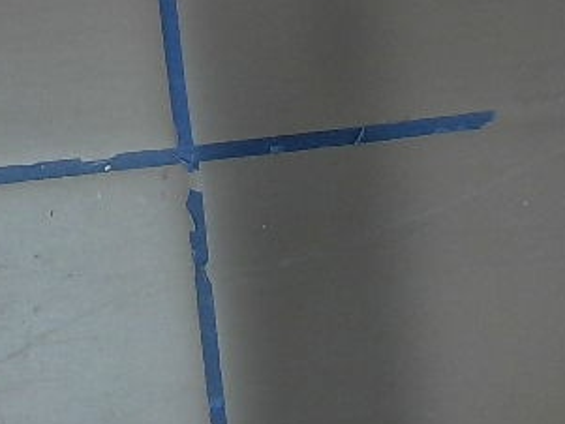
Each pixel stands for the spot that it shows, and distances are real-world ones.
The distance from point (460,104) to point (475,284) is 11.1 cm.
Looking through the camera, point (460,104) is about 52.3 cm away.
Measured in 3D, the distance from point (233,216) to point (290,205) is 3.4 cm.
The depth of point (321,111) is 51.5 cm.
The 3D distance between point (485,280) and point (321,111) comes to 14.6 cm.
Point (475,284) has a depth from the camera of 54.5 cm.
